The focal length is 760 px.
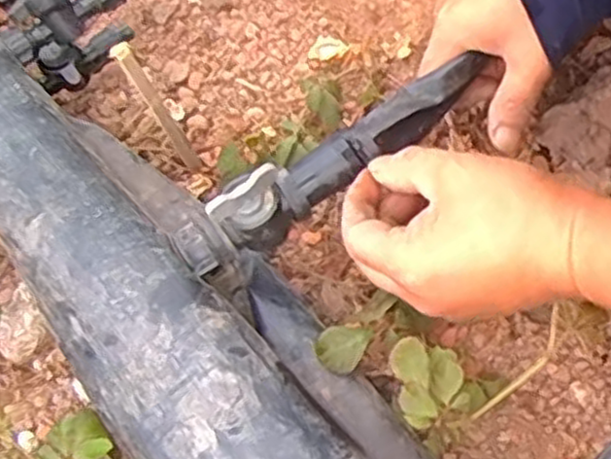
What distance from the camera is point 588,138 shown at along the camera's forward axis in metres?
0.457

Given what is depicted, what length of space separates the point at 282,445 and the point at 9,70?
29.5 centimetres

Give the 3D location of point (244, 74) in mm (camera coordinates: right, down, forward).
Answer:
(-44, -111, 550)

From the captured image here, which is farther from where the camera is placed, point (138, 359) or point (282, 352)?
point (282, 352)

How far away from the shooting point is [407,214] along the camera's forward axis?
0.406 meters

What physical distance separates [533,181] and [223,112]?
26.3 centimetres

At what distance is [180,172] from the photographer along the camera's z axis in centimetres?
54.1

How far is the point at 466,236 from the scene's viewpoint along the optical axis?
344 millimetres

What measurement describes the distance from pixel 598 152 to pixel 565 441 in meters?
0.172

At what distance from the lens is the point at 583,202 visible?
333mm

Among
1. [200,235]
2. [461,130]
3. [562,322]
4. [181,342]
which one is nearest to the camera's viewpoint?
[562,322]

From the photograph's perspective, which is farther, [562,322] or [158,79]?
[158,79]

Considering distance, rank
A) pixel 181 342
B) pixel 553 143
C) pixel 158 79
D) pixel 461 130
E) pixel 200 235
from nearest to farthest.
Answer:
pixel 181 342, pixel 200 235, pixel 553 143, pixel 461 130, pixel 158 79

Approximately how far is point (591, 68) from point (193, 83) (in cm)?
27.5

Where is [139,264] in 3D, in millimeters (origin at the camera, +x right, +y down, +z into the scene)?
(-83, 18, 384)

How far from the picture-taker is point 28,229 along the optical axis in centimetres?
39.7

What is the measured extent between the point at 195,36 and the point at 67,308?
292mm

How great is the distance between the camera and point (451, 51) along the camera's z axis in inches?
17.11

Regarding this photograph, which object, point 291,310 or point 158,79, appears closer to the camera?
point 291,310

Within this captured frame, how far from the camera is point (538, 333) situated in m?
0.439

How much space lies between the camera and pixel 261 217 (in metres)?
0.403

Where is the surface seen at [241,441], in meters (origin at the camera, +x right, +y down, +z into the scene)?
(-0.028, 0.093, 0.336)

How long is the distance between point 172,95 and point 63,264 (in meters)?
0.209
